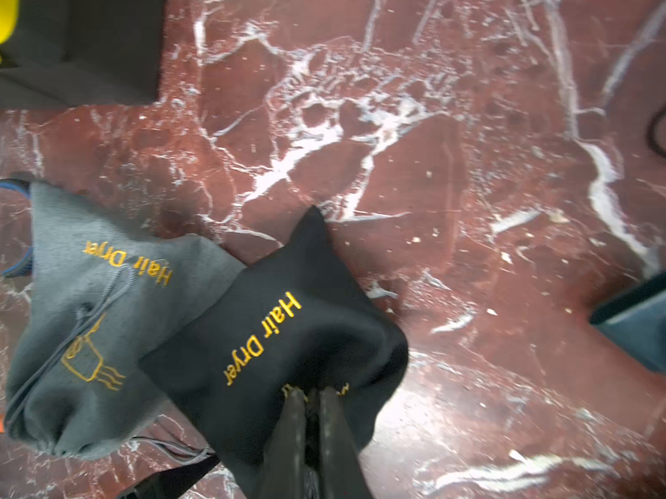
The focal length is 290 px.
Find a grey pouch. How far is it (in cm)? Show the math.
Position in the image: (123, 285)
Edges: (59, 455), (137, 226)
Apparent size = sqrt((137 - 59)**2 + (455 - 226)**2) = 242 px
Real size ~ 20.3 cm
Depth = focal length * real size / apparent size = 290 * 20.3 / 242 = 24.3 cm
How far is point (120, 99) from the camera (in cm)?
30.2
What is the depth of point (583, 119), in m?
0.206
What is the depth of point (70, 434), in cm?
24.5
